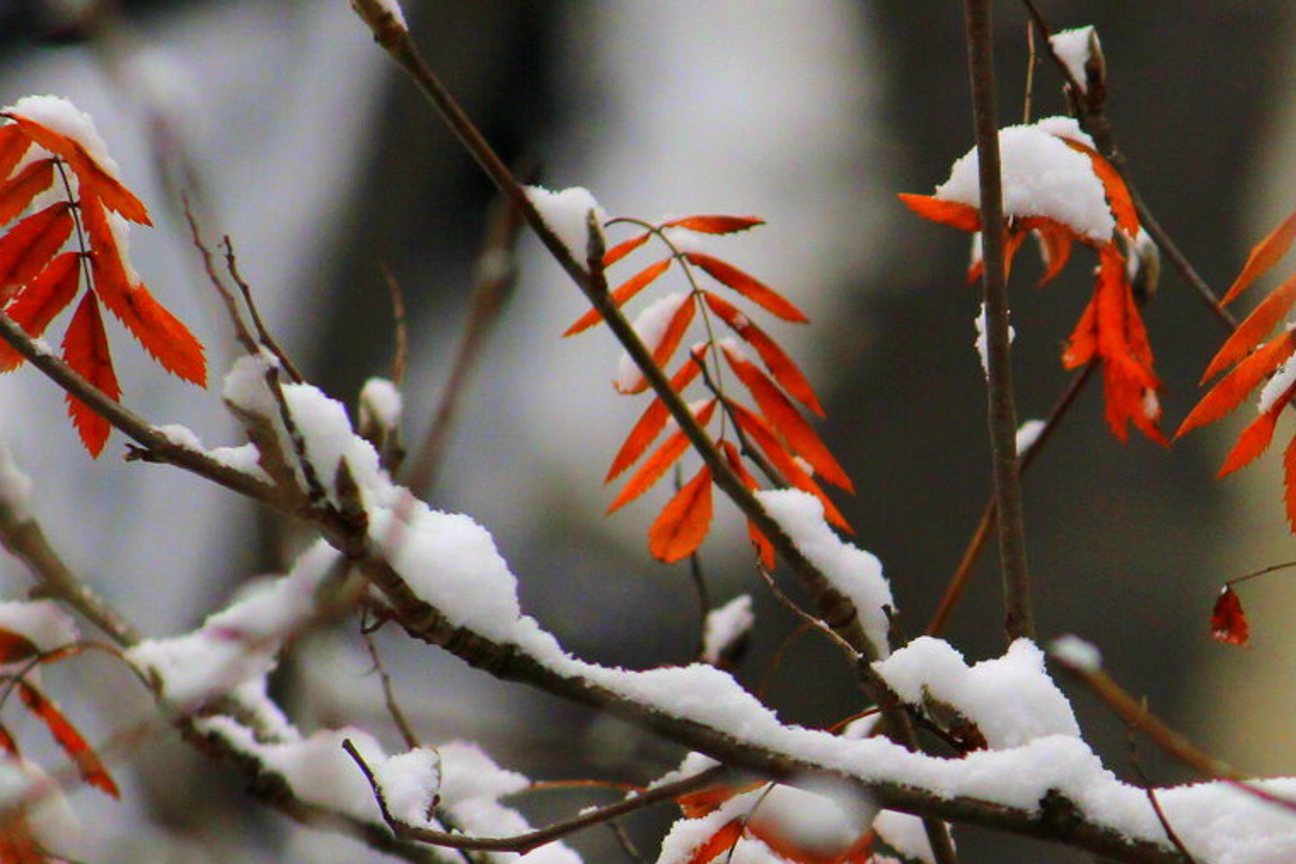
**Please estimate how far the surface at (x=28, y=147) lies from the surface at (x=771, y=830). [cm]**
26.1 cm.

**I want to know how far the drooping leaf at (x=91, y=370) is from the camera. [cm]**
44.1 cm.

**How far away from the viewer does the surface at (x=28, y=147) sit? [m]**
0.451 m.

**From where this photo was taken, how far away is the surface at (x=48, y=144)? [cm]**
43.3 cm.

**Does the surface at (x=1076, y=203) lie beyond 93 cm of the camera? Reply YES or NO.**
NO.

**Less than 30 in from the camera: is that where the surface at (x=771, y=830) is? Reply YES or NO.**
YES.

